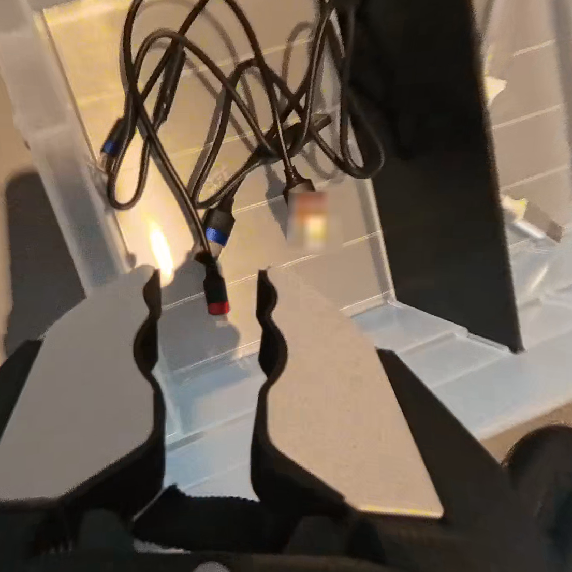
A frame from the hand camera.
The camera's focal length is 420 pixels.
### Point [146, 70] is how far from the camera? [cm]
It's roughly 18.7 centimeters from the lens.

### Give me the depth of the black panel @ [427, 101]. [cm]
I'd estimate 17.9 centimeters.

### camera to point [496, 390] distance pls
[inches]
The camera is 6.5 inches from point [496, 390].

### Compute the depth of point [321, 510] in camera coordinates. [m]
It's about 0.068 meters away.

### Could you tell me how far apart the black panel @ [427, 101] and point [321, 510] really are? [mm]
It comes to 162 millimeters.

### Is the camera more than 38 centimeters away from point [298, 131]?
No

